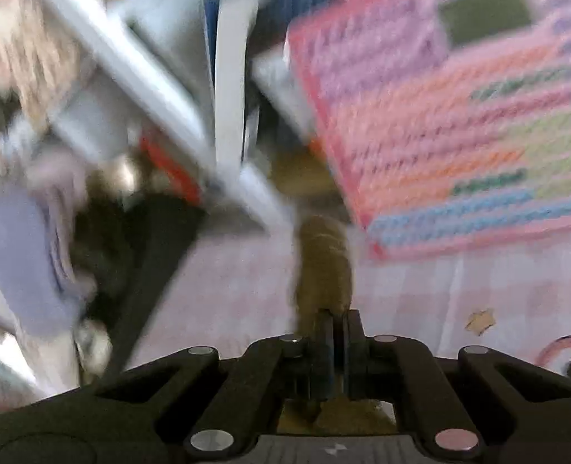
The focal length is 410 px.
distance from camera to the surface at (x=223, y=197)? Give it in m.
Roughly 0.626 m.
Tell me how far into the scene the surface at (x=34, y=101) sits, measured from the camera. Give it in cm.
I'd say 45.7 cm.
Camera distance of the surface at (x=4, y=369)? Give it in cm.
I'd say 228.3 cm.
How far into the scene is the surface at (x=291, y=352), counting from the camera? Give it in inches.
Looks like 3.8 in.
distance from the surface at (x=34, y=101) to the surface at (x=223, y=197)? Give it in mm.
316 mm
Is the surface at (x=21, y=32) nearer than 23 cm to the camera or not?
No.
